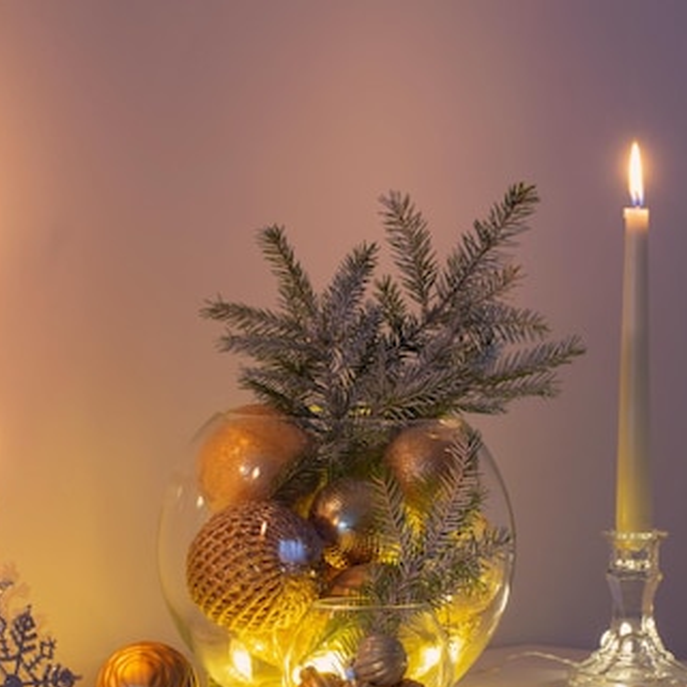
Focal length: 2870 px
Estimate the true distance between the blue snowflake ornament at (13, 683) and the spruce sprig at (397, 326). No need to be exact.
around 0.4m
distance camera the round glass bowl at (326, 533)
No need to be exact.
around 1.8m
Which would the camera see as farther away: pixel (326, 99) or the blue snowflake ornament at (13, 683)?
pixel (326, 99)
